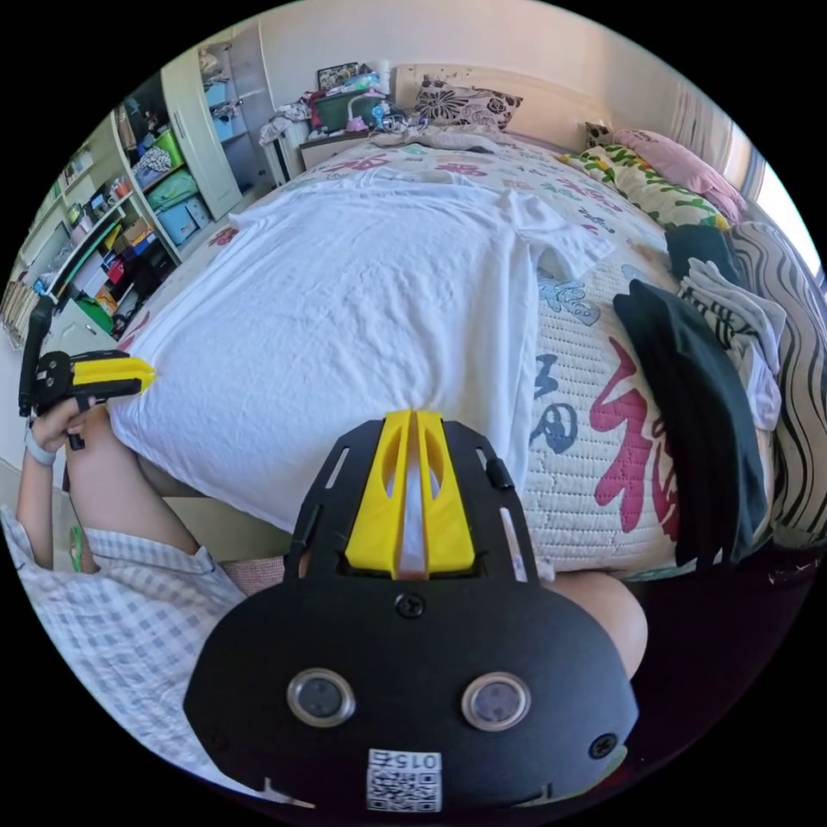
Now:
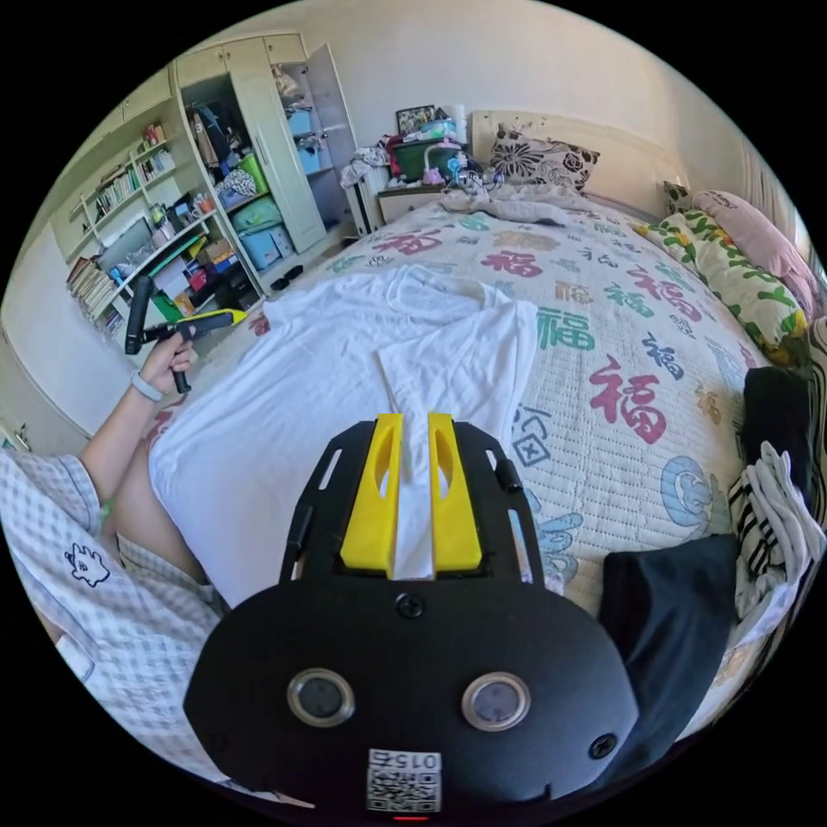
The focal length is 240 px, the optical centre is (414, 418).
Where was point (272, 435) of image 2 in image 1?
[281, 280]
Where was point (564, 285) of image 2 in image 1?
[509, 181]
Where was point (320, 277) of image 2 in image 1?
[277, 194]
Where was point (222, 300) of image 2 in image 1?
[142, 286]
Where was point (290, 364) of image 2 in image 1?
[280, 238]
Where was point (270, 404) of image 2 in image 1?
[267, 266]
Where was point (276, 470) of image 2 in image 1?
[298, 298]
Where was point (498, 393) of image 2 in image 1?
[489, 222]
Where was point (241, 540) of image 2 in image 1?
[265, 376]
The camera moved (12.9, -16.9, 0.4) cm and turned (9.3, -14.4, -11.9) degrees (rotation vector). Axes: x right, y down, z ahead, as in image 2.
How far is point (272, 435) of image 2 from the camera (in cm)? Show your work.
Match in image 1: (281, 280)
Lens distortion: too large to triangulate
Depth by eye ≈ 28.9 cm
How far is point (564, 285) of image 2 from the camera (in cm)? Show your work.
Match in image 1: (509, 181)
Lens distortion: too large to triangulate
Depth by eye ≈ 36.3 cm
